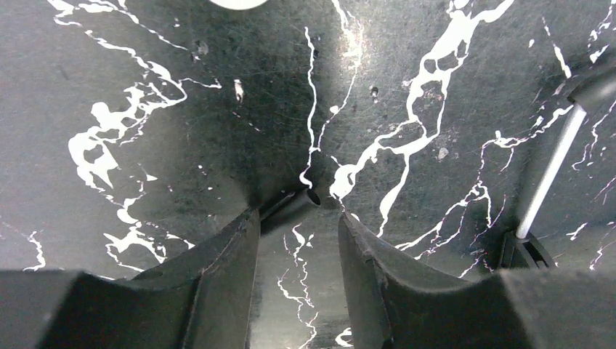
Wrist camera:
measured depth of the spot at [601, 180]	16.4 centimetres.
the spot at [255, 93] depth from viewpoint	11.5 centimetres.
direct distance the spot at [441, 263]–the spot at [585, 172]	9.0 centimetres.
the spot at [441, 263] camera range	20.0 centimetres.
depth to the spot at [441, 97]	12.3 centimetres.
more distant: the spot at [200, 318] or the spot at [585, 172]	The spot at [585, 172].
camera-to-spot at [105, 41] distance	9.9 centimetres.
